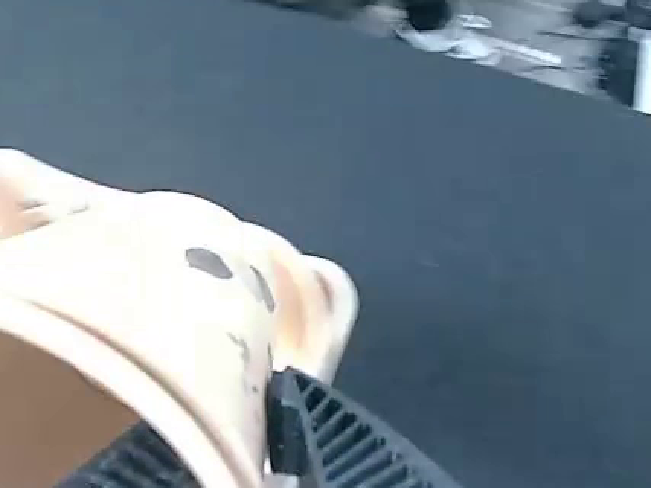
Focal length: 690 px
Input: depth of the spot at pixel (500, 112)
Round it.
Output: 45 cm
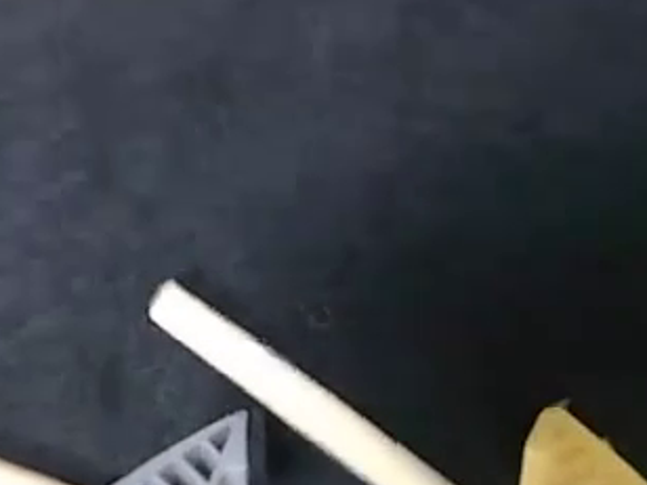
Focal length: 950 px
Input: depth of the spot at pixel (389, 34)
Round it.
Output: 11 cm
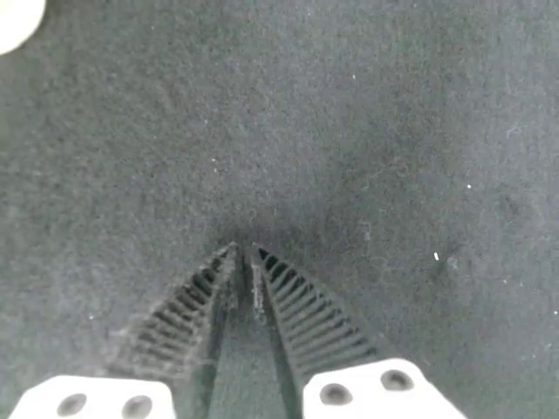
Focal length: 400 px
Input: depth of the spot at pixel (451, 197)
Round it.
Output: 15 cm
